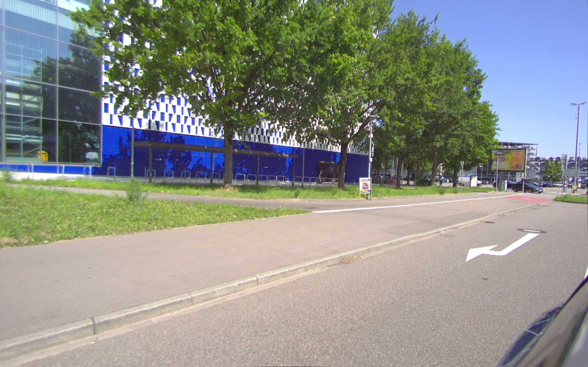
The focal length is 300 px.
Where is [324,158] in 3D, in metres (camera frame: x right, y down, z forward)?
(4.94, -2.96, 43.28)

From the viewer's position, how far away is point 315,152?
4171 cm

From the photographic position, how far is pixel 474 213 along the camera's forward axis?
1310 centimetres

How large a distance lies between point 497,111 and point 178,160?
48421 mm

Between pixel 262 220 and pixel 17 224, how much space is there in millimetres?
5190

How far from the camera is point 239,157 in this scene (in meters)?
32.3

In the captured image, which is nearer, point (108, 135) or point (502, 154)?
point (108, 135)

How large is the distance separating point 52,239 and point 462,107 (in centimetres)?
3414

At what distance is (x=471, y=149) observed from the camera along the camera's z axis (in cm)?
4043

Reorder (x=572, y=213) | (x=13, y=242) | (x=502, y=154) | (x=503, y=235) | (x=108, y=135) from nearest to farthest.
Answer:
(x=13, y=242) < (x=503, y=235) < (x=572, y=213) < (x=108, y=135) < (x=502, y=154)

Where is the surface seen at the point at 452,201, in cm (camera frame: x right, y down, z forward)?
(1024, 127, 1913)

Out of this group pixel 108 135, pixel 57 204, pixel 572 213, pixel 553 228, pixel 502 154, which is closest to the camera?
pixel 57 204

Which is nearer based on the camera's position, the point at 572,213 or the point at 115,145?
the point at 572,213

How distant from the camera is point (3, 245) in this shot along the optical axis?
491 centimetres

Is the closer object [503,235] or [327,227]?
[327,227]

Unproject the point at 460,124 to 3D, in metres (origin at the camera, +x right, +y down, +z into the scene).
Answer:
(16.30, -5.10, 29.01)

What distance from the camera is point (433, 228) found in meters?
9.20

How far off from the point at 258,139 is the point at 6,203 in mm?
27018

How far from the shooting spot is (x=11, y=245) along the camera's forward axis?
4952mm

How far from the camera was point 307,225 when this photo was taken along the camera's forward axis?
8.12 meters

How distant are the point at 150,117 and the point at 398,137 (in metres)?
21.9

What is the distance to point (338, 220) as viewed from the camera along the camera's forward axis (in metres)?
9.17

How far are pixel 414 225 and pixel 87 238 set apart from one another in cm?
848
